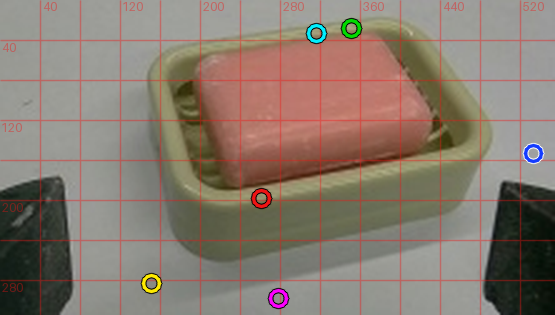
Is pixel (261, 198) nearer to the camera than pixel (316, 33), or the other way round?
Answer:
Pixel (261, 198)
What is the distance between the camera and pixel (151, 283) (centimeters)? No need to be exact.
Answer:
19cm
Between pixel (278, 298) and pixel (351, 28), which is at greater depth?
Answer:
Pixel (351, 28)
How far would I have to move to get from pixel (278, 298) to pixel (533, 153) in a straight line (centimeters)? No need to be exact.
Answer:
14cm
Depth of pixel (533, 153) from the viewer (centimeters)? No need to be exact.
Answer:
25cm
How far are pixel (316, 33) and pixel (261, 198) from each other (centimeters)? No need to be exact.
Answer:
9cm
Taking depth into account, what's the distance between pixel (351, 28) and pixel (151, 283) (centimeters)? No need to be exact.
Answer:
14cm
